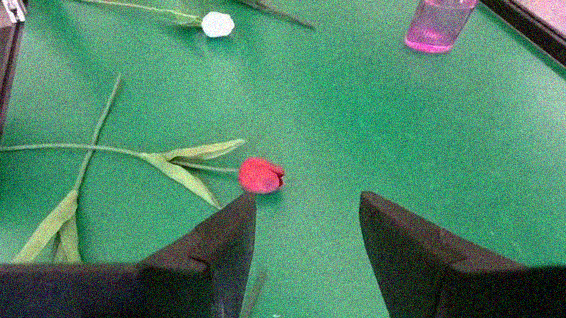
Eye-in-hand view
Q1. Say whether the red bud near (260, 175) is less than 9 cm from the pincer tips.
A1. No

